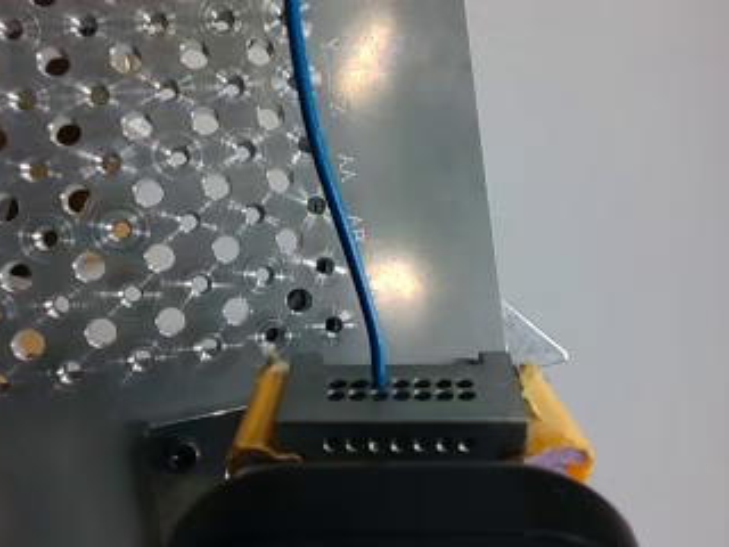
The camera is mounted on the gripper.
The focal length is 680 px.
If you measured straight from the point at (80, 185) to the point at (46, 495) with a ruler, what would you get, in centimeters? 9.2 centimeters.
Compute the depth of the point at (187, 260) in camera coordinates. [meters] 0.215 meters.
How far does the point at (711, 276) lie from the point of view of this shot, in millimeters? 294 millimeters.
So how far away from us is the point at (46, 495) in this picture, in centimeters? 20.6 centimeters.
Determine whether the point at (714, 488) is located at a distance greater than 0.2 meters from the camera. Yes.
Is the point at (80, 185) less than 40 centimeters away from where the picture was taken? Yes.
